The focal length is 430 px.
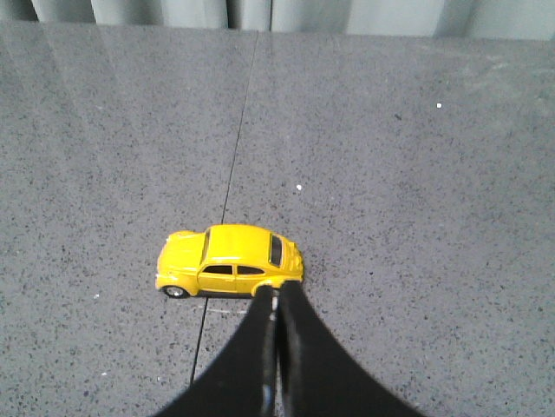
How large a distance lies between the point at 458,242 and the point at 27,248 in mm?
337

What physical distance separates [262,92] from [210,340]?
0.967 ft

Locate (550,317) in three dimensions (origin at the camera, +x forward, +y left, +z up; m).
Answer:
(0.297, -0.190, -0.082)

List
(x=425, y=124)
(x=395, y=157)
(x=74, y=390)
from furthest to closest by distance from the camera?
1. (x=425, y=124)
2. (x=395, y=157)
3. (x=74, y=390)

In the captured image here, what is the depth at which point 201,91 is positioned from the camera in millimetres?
485

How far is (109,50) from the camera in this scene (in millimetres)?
544

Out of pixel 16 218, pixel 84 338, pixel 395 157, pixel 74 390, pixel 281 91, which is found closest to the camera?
pixel 74 390

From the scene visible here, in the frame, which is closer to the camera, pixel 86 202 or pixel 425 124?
pixel 86 202

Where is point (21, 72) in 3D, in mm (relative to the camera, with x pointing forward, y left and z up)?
(506, 298, 148)

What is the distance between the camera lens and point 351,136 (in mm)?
432

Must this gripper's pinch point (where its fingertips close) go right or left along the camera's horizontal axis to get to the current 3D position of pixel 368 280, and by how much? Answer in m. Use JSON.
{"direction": "right", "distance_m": 0.066}

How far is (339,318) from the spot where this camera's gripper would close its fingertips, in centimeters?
19.1

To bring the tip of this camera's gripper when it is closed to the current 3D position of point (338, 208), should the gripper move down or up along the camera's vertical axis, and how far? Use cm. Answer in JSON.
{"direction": "up", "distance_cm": 2.3}

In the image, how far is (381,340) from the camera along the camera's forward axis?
28.5 cm

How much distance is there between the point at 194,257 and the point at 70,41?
41.4cm

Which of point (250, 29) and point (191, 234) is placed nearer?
point (191, 234)

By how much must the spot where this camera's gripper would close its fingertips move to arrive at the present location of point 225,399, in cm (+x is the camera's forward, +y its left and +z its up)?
(-5.2, 1.0, 0.2)

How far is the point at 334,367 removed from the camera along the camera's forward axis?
0.242 ft

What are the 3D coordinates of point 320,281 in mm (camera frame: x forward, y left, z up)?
(316, -34, -61)

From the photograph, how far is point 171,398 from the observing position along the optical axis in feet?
0.849

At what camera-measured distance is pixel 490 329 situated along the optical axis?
0.291m

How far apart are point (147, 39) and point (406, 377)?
0.501 metres

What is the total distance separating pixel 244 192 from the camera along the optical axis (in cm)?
37.8

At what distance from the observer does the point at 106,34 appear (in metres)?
0.573

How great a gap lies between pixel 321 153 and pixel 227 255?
17.0 cm

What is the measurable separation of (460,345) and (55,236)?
0.308 m
